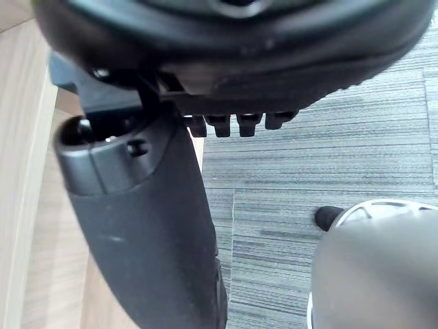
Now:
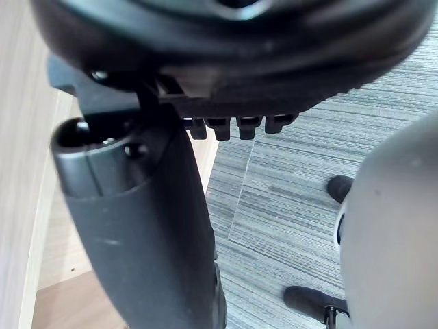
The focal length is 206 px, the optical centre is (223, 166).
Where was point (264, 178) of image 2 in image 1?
[253, 223]
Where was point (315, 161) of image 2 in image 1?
[297, 197]
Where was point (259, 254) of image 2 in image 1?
[267, 310]
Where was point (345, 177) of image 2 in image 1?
[329, 207]
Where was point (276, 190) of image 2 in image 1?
[267, 233]
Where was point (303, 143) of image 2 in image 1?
[281, 182]
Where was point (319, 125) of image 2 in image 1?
[290, 162]
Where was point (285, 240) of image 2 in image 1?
[290, 286]
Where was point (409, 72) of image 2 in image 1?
[353, 105]
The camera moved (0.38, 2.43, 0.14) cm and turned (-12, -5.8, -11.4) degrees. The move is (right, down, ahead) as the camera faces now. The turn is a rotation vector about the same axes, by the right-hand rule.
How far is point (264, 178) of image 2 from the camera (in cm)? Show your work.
Same point in image 1: (253, 223)
Lens distortion: small
With the camera's turn undone = (253, 223) rotated by (12, 5.8, 11.4) degrees = (266, 186)
Disparity in y = 186 - 178 = 8 px, too small to triangulate
Estimated depth ~ 59.6 cm
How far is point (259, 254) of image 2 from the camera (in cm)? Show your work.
Same point in image 1: (267, 310)
Lens distortion: small
With the camera's turn undone = (267, 310) rotated by (12, 5.8, 11.4) degrees = (260, 262)
Disparity in y = 262 - 254 = 8 px, too small to triangulate
Estimated depth ~ 58.9 cm
